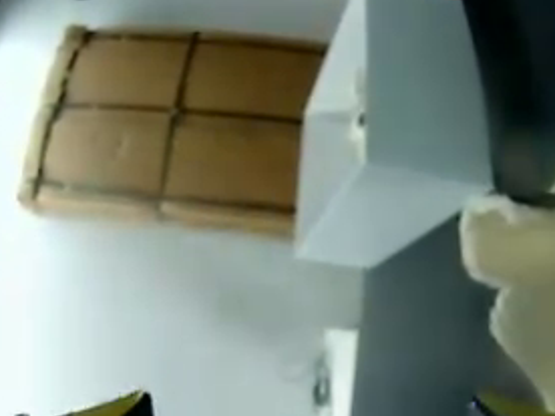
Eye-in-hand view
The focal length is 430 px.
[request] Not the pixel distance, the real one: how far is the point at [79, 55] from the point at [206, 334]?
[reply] 1.29 metres
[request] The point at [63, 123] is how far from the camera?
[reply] 1.54 metres
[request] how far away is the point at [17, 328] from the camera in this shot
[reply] 1.44 metres
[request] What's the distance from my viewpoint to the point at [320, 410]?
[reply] 1.41 metres
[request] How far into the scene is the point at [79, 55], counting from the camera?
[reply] 1.63 metres
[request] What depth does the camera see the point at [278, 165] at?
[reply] 1.53 metres
